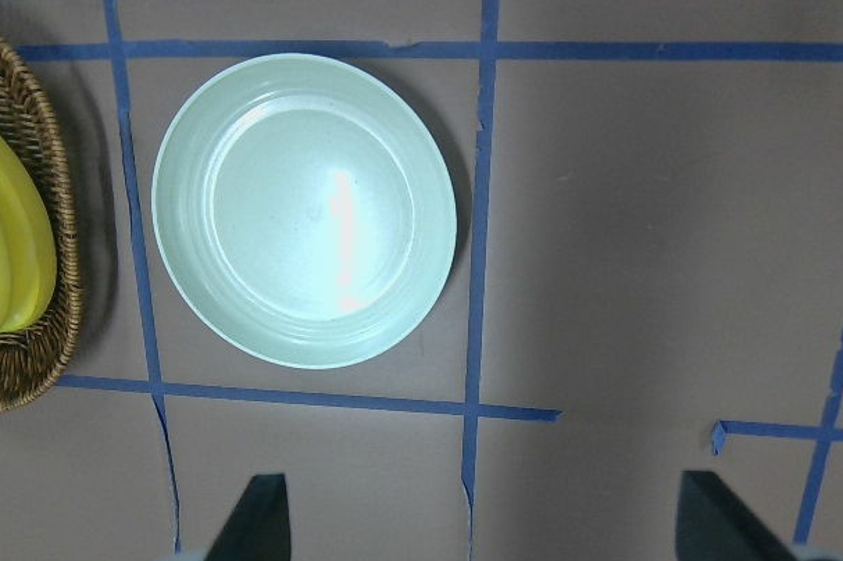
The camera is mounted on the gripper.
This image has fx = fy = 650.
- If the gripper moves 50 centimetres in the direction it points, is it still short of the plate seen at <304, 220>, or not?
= no
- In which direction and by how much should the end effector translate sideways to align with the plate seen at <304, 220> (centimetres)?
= left 10.2
